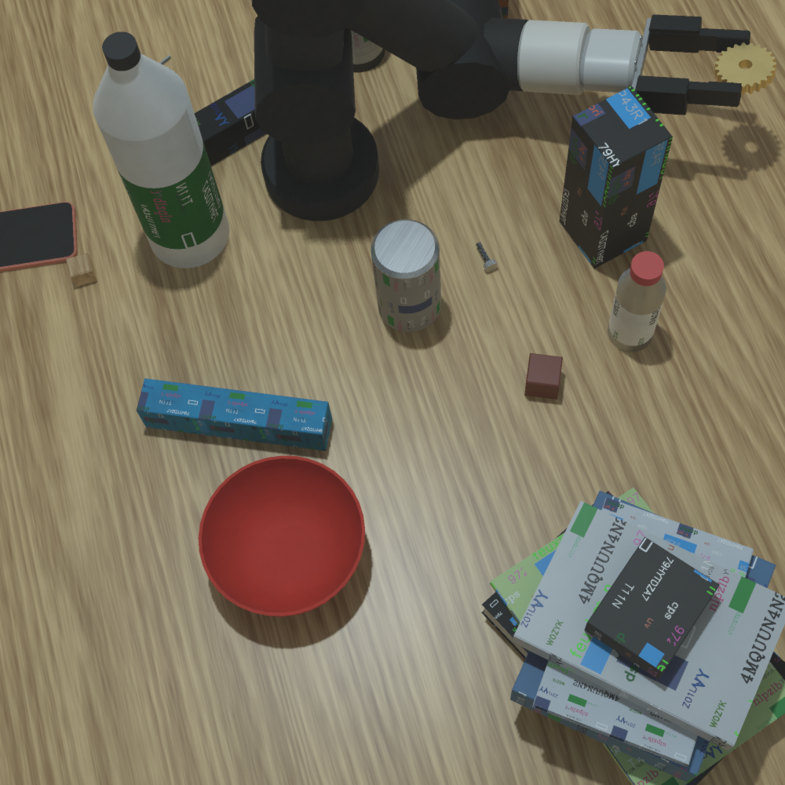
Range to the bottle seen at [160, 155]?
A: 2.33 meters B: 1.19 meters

B

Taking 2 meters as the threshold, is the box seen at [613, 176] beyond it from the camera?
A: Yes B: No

B

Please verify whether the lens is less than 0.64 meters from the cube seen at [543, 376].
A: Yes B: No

B

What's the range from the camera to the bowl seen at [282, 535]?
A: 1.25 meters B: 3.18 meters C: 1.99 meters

A

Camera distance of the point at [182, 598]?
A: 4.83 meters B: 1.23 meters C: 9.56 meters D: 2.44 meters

B

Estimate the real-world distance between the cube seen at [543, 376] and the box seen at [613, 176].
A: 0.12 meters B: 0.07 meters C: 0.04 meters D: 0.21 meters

D

